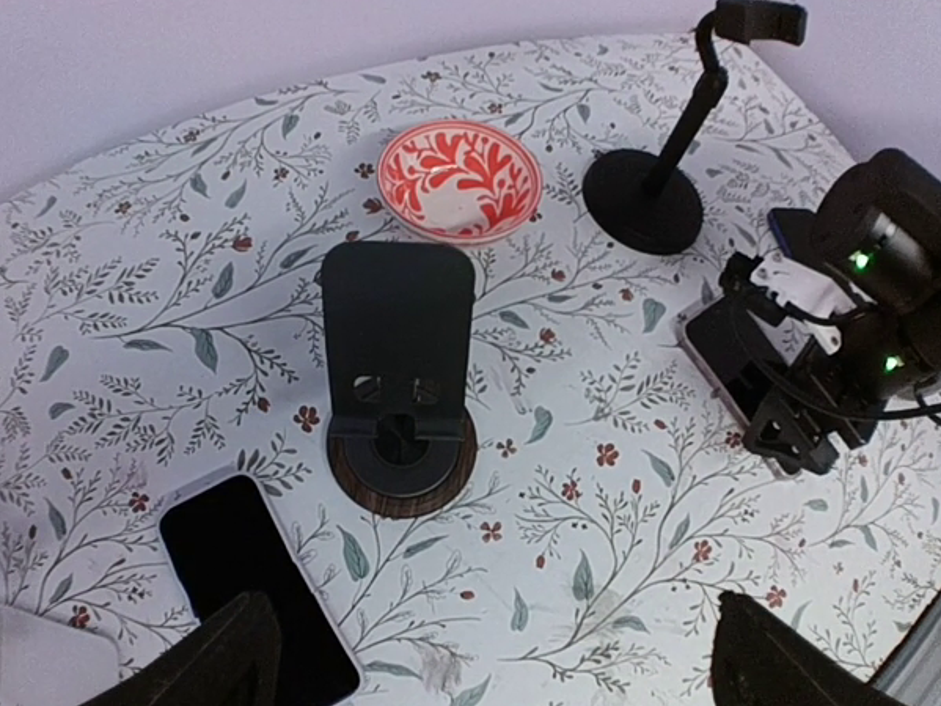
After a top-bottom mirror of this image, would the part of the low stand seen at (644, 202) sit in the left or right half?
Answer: right
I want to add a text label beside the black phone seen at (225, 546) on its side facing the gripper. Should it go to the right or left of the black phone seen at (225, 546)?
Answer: right
